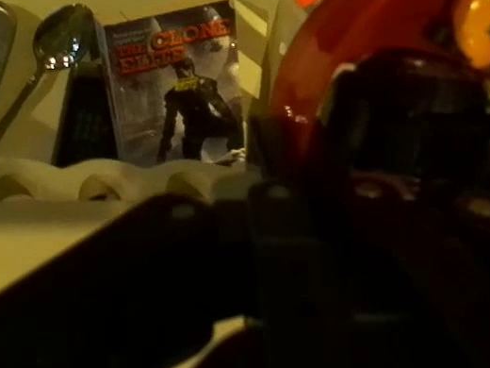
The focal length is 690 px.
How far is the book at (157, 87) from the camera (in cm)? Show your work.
Physical span: about 11.1 cm
Opposite edges: (108, 92), (239, 81)
Apparent span = sqrt((239 - 108)^2 + (92 - 81)^2) = 131 px
Depth = focal length * physical span / apparent span = 690 * 11.1 / 131 = 58.5 cm
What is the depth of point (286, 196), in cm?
12.8
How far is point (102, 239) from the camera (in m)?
0.11
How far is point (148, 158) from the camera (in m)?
0.58
